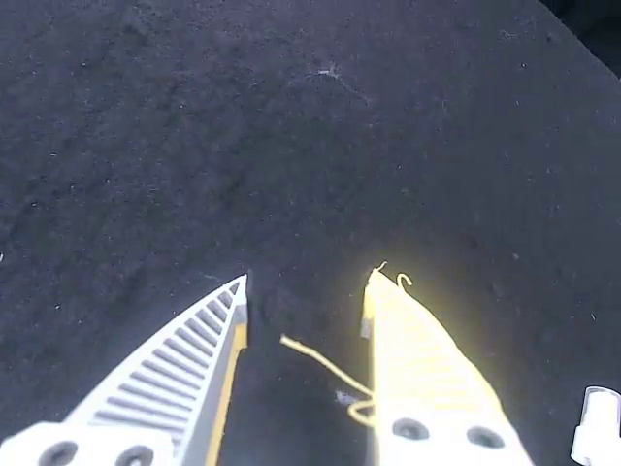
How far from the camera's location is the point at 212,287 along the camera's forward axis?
0.711ft

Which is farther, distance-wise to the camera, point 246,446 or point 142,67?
point 142,67

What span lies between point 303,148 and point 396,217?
0.07 m

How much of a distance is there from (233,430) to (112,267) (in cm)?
9.4

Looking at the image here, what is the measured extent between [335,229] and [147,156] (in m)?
0.11

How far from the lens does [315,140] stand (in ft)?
0.84

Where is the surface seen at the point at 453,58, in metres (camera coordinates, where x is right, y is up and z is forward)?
(0.107, 0.116, 0.306)

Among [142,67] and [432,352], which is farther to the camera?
[142,67]

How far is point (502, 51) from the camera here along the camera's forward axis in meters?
0.32

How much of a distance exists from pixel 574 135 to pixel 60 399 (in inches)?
13.88

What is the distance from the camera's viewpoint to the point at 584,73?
339mm

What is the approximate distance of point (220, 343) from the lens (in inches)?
4.06

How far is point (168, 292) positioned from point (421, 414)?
0.513 feet

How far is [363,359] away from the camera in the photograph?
22.6 cm

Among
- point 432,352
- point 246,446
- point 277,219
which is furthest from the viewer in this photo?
point 277,219

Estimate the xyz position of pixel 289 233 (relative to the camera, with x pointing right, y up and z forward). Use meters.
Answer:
(-0.005, -0.004, 0.236)

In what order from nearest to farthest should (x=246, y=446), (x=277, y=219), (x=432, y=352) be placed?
(x=432, y=352)
(x=246, y=446)
(x=277, y=219)

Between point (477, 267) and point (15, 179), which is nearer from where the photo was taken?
point (15, 179)

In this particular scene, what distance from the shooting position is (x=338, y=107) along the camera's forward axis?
26.8 cm

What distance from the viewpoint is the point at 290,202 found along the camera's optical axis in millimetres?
241

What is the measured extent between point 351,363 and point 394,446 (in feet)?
0.51

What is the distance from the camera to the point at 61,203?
8.26 inches

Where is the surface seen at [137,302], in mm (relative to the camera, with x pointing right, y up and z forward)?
(-75, -35, 205)
